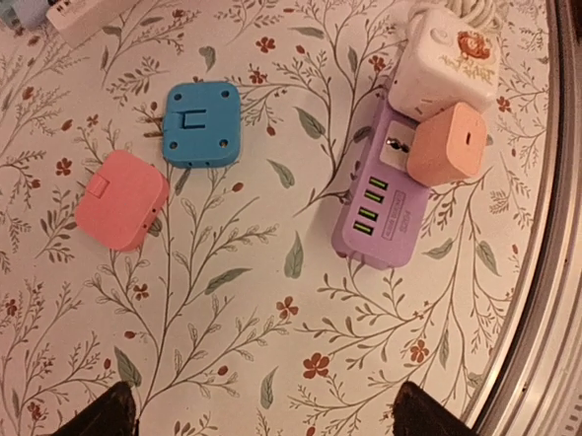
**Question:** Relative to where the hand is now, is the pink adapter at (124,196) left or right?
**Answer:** Left.

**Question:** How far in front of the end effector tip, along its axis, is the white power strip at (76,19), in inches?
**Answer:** Approximately 9.0 inches.

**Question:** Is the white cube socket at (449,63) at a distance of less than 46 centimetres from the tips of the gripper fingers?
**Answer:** Yes.

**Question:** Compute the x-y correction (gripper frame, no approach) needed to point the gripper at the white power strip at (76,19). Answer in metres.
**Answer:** 0.172 metres to the left; 0.165 metres up.

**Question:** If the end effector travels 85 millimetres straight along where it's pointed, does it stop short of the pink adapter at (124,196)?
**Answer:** Yes.

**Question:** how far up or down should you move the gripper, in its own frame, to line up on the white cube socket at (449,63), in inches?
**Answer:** 4.2 inches up.

